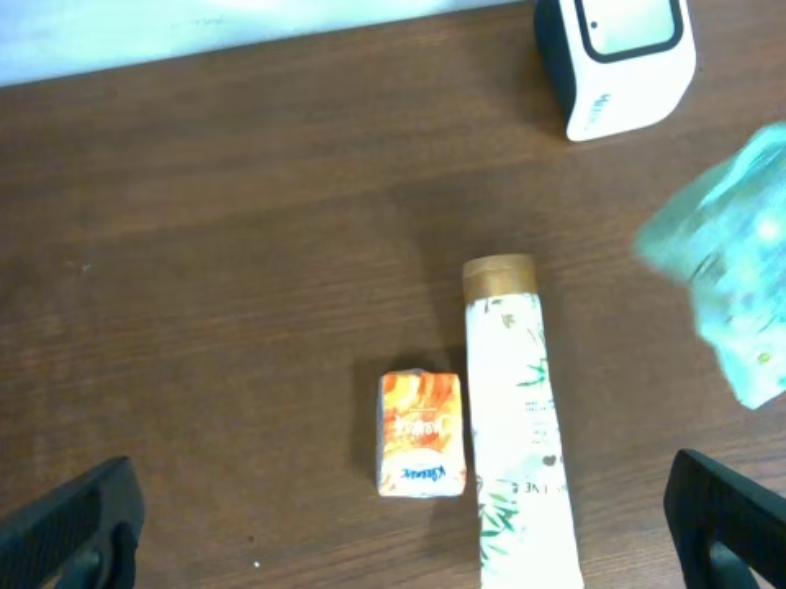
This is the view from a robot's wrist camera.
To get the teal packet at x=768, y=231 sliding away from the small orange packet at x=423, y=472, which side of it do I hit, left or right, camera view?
left

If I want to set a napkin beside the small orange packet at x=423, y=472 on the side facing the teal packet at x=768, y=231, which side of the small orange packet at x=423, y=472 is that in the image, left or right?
right

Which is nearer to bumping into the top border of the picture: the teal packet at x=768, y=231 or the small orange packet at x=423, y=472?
the teal packet

